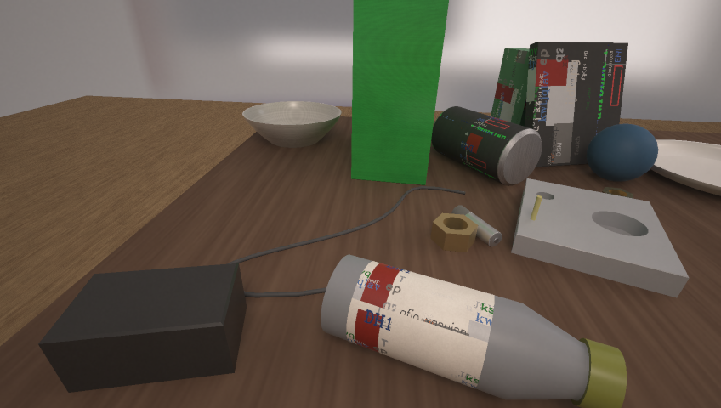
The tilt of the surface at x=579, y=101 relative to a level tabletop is 73°.
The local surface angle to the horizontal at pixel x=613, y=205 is 0°.
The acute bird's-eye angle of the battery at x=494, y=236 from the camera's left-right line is 67°.
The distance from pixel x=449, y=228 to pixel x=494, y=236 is 38 mm.
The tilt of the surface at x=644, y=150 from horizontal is 64°.
